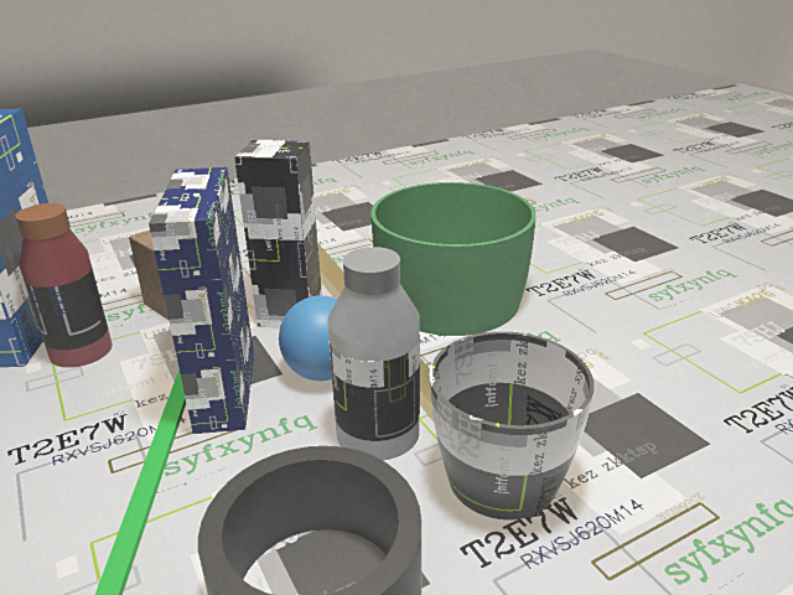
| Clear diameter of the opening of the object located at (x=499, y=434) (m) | 0.08 |
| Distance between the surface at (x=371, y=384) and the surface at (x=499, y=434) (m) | 0.08 |
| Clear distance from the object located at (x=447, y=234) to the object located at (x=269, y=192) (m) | 0.04 |
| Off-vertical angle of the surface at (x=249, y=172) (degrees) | 0 |
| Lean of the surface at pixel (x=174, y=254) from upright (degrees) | 0 |
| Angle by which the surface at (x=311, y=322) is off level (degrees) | 37 |
